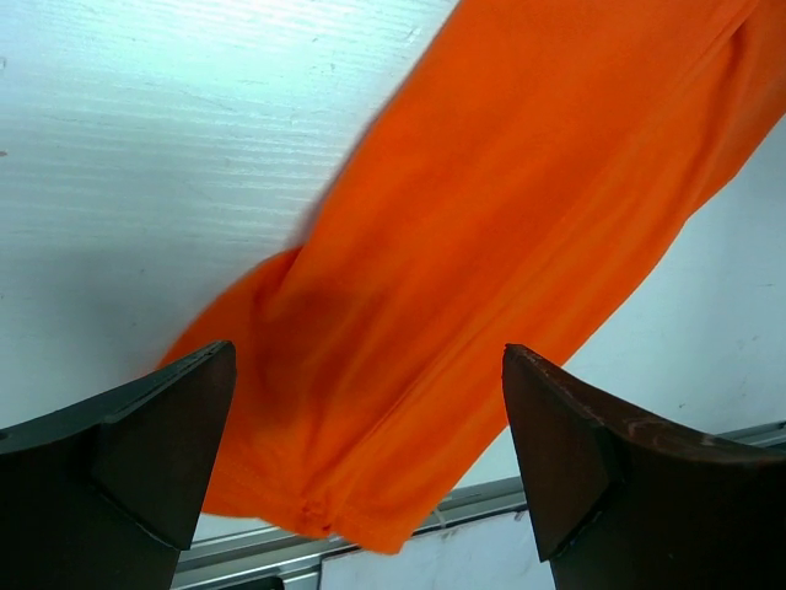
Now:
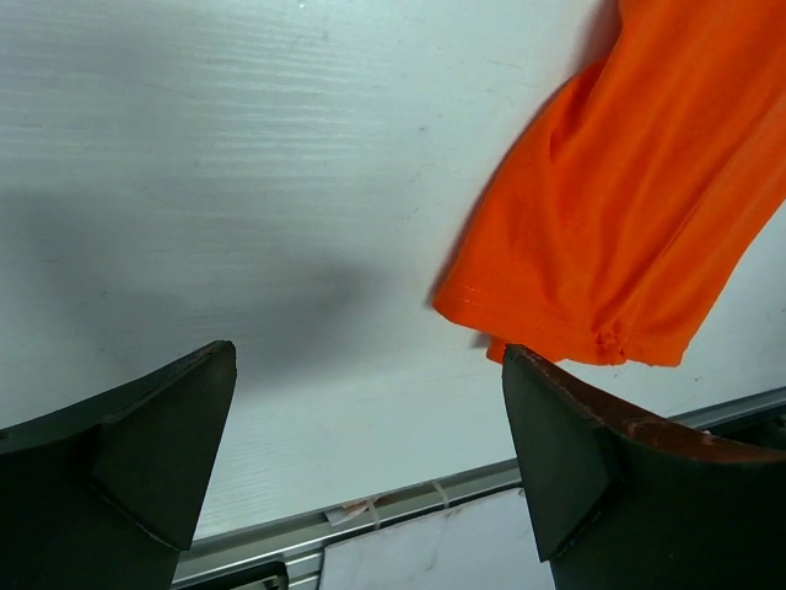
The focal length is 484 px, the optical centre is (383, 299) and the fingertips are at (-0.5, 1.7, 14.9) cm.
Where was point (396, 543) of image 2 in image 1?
[393, 559]
